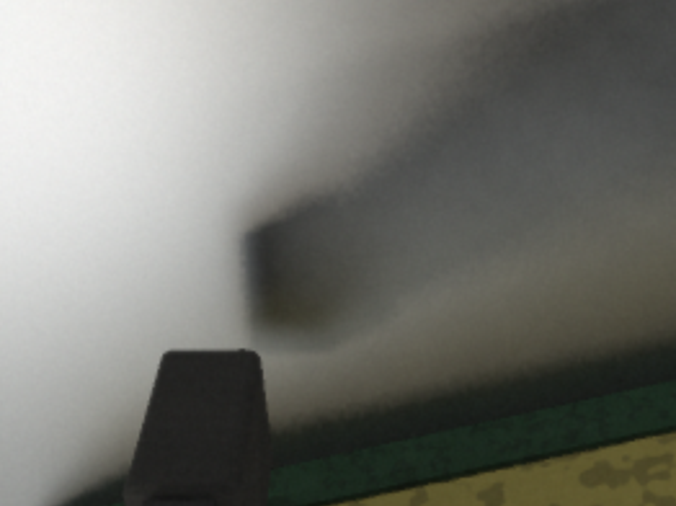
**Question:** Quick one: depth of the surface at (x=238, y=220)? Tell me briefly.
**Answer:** The camera is 9.0 cm from the surface at (x=238, y=220).

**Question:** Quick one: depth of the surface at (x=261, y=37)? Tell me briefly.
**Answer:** The camera is 7.9 cm from the surface at (x=261, y=37).

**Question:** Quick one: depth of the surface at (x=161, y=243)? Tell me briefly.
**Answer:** The camera is 9.2 cm from the surface at (x=161, y=243).

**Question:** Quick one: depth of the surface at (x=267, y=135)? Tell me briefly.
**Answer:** The camera is 8.4 cm from the surface at (x=267, y=135).

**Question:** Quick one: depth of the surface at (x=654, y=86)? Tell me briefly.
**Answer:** The camera is 8.0 cm from the surface at (x=654, y=86).

